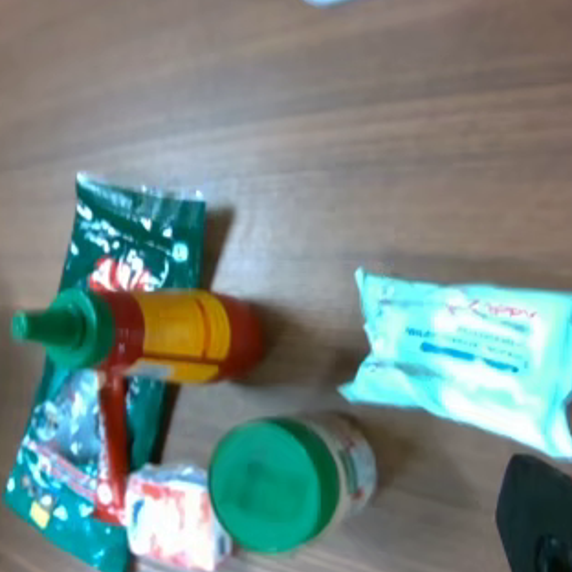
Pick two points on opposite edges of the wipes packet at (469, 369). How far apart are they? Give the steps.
True size ≈ 7.1 cm
Opposite edges: (463, 422), (481, 284)
Apparent size = √((481 − 463)² + (422 − 284)²) = 139 px
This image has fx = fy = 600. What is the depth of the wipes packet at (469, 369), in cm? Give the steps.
Depth = focal length × true size / apparent size = 600 × 7.1 / 139 = 30.6 cm
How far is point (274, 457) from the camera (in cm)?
29.7
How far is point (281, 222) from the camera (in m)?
0.408
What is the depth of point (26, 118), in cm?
58.6
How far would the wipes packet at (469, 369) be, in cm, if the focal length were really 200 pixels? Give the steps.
Depth = focal length × true size / apparent size = 200 × 7.1 / 139 = 10.2 cm
